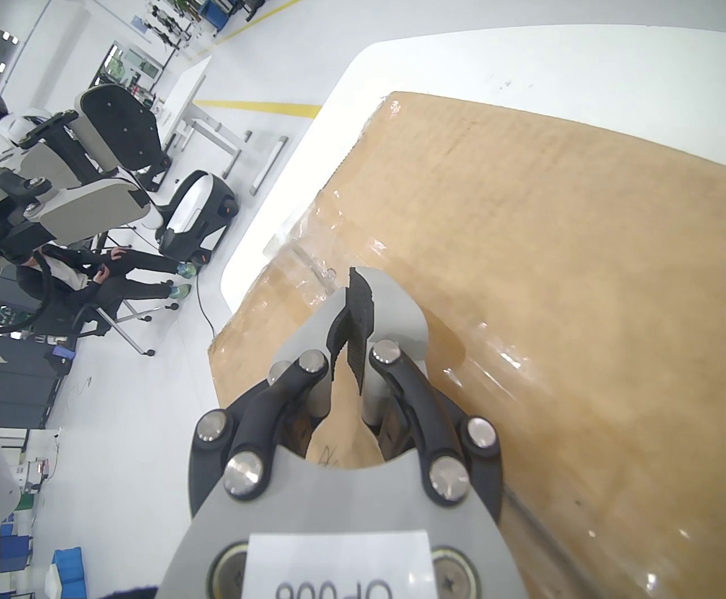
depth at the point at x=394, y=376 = 7.9 cm.
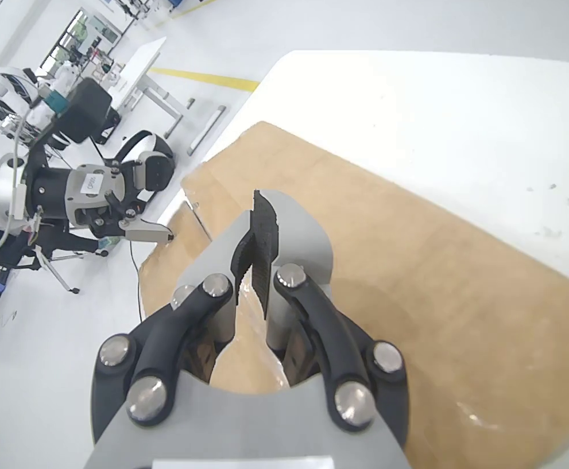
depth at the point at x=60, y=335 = 215.0 cm.
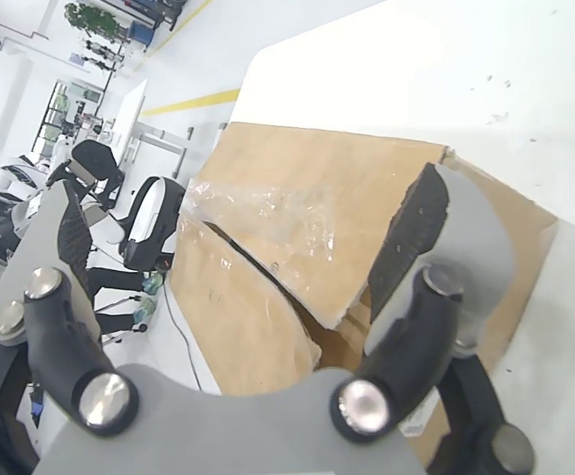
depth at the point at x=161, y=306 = 246.3 cm.
